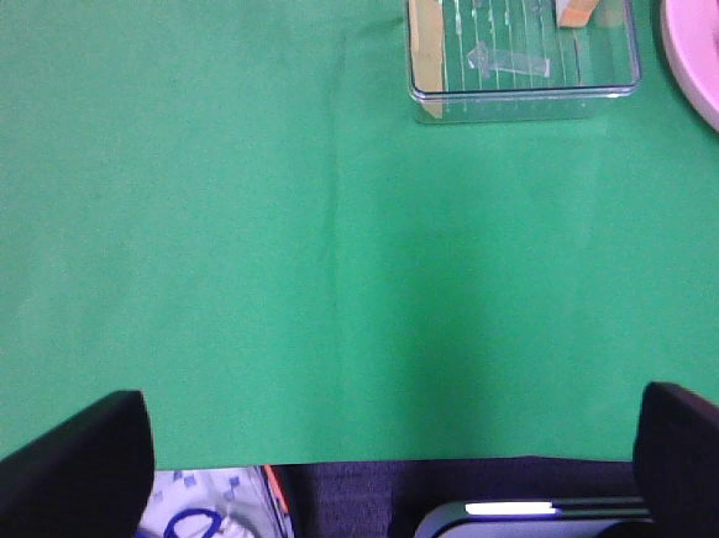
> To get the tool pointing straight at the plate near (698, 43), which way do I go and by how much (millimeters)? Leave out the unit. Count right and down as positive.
[204, -67]
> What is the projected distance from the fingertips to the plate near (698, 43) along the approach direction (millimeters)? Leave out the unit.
323
